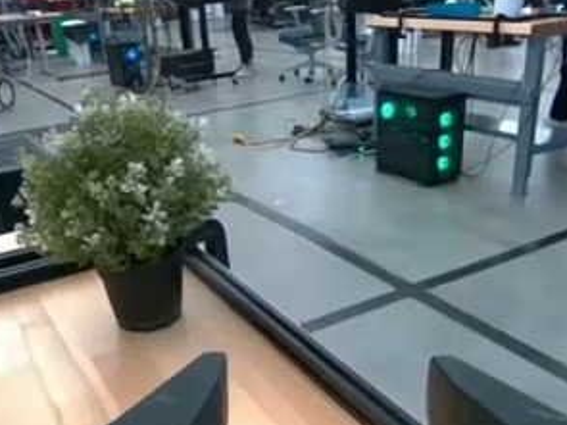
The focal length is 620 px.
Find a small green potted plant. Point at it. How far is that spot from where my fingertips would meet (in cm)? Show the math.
Where the fingertips would meet: at (320, 397), depth ≈ 10.9 cm
Small green potted plant: at (123, 185), depth ≈ 50.5 cm
Forward = object depth − fingertip depth = 50.5 − 10.9 = 39.6 cm
Right of the fingertips ≈ -12.1 cm
Down from the fingertips ≈ -10.4 cm
Total distance = √(forward² + right² + down²) = √(39.6² + (-12.1)² + (-10.4)²) = 42.7 cm
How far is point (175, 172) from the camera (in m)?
0.524
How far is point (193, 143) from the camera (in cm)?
55.1
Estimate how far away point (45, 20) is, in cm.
504.9
